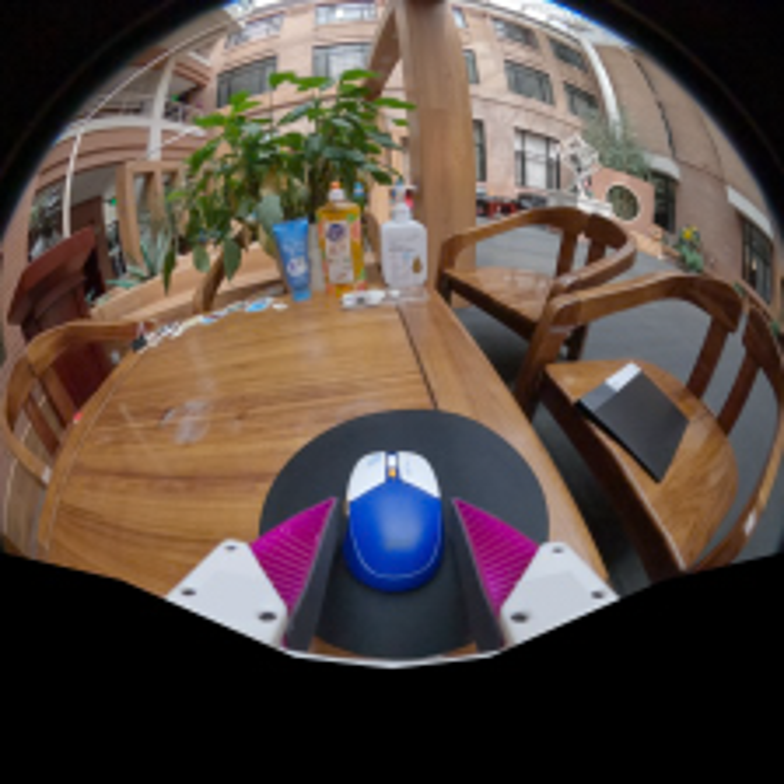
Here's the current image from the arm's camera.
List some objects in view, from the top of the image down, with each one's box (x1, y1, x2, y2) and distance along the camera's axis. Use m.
1. yellow liquid bottle: [315, 182, 368, 298], 0.469 m
2. white pump bottle: [382, 182, 427, 290], 0.509 m
3. wooden chair: [438, 206, 637, 360], 0.900 m
4. blue squeeze tube: [273, 217, 312, 301], 0.489 m
5. black notebook: [578, 364, 690, 480], 0.480 m
6. round black mouse pad: [259, 410, 550, 658], 0.233 m
7. blue and white computer mouse: [343, 452, 444, 592], 0.159 m

